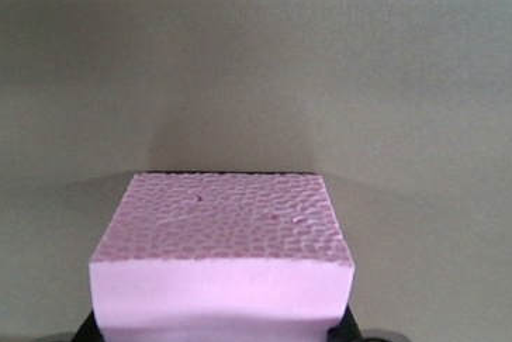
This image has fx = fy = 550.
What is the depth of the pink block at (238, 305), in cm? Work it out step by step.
Actual size ≈ 5.7 cm
Endpoints: (93, 305), (345, 305)
Apparent size = 345 - 93 = 252 px
Depth = focal length · actual size / apparent size = 550 · 5.7 / 252 = 12.4 cm
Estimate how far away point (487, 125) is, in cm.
17.6
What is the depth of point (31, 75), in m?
0.171
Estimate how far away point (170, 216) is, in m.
0.143
